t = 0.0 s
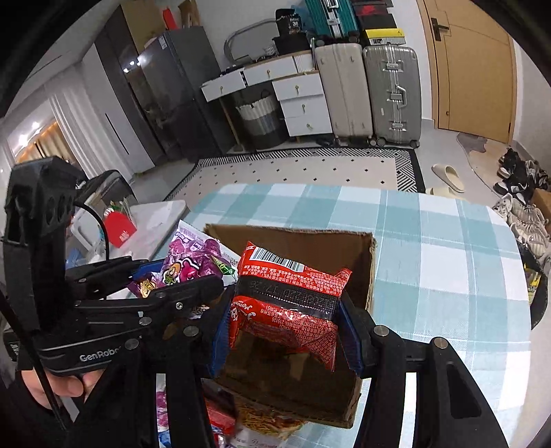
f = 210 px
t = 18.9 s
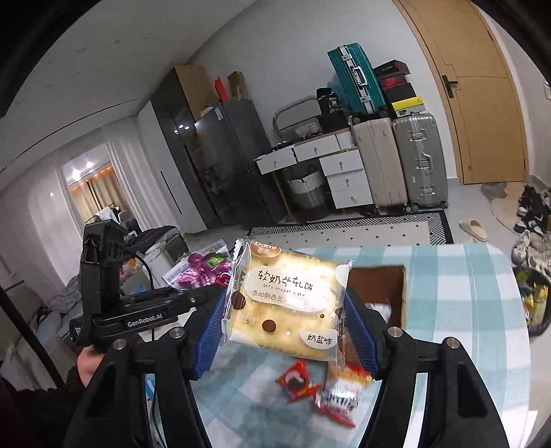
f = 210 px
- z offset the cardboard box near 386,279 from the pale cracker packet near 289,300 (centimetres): 27
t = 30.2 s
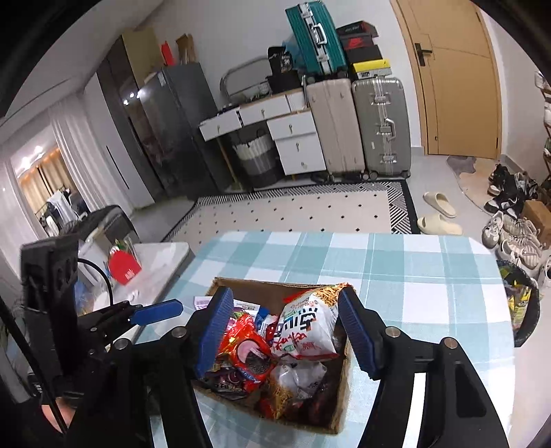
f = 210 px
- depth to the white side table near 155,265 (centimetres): 81
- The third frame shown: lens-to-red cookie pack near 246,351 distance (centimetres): 21
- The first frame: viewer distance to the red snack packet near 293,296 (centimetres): 11
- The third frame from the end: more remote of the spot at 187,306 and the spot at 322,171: spot at 322,171
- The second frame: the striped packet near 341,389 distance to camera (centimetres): 25
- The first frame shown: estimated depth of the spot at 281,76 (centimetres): 130
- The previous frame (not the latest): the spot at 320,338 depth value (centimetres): 10
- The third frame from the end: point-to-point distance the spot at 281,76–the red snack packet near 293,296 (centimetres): 175
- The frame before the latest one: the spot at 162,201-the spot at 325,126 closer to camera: spot at 325,126
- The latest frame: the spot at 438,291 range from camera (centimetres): 28
